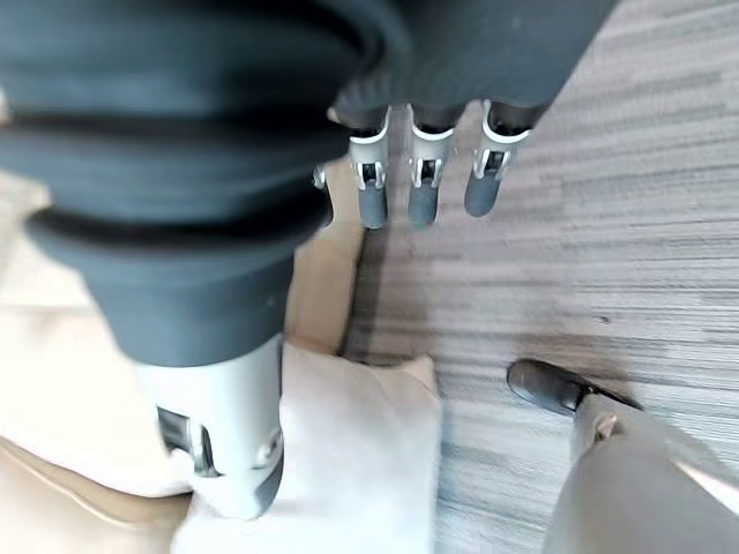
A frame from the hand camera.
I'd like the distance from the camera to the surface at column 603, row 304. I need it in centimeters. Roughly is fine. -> approximately 58 cm
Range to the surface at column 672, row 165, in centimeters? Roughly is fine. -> approximately 58 cm
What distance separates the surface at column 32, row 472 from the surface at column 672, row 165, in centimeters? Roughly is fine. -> approximately 103 cm
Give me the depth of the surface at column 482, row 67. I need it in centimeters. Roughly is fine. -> approximately 7 cm
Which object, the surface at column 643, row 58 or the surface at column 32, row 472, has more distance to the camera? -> the surface at column 643, row 58
